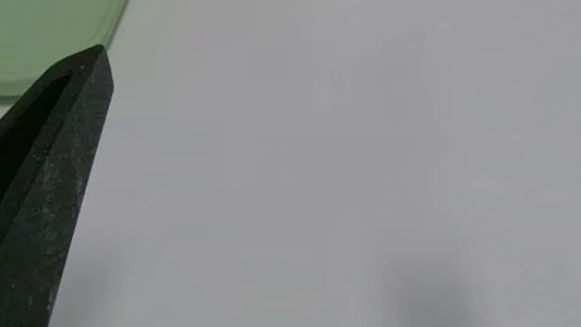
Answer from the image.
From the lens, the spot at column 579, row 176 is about twenty-five centimetres away.
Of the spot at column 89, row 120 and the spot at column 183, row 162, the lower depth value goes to the spot at column 89, row 120.
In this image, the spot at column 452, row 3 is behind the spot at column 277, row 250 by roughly nine centimetres.
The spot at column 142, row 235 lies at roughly twenty-three centimetres from the camera.
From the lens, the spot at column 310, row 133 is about twenty-six centimetres away.
